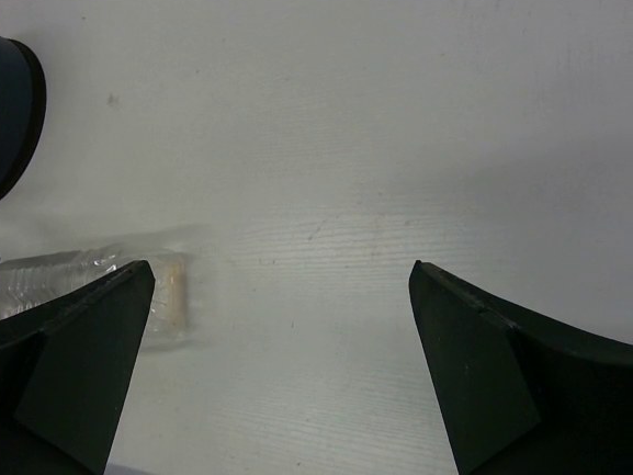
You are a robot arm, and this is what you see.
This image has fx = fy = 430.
Q1. Distance of the bottle from the gripper fingertips?
Options: 184 mm | 1389 mm | 708 mm | 361 mm
A1. 361 mm

